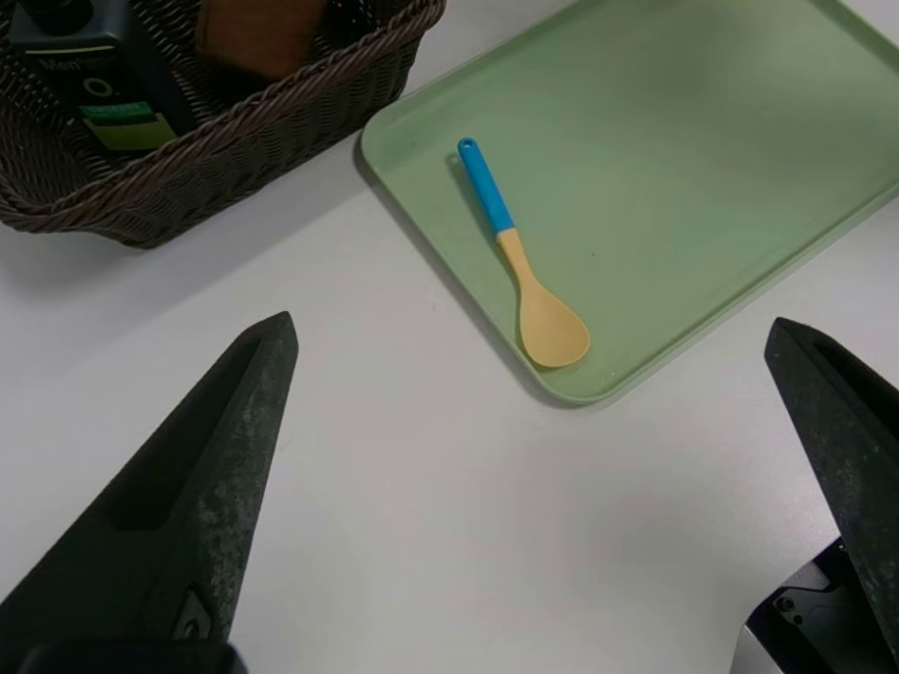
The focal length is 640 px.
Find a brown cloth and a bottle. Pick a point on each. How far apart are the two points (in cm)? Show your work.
Brown cloth: at (254, 32), depth ≈ 41.5 cm
Bottle: at (79, 37), depth ≈ 35.7 cm
Offset in the image plane ≈ 8.5 cm
Depth offset = 41.5 − 35.7 = 5.8 cm
Distance = √(offset in the image plane² + depth offset²) = √(8.5² + 5.8²) = 10.3 cm
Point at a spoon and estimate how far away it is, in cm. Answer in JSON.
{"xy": [551, 327], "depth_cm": 40.4}
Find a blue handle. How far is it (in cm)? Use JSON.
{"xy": [468, 148], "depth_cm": 43.9}
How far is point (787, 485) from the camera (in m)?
0.374
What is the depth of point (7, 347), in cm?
42.2
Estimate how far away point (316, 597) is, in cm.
36.0
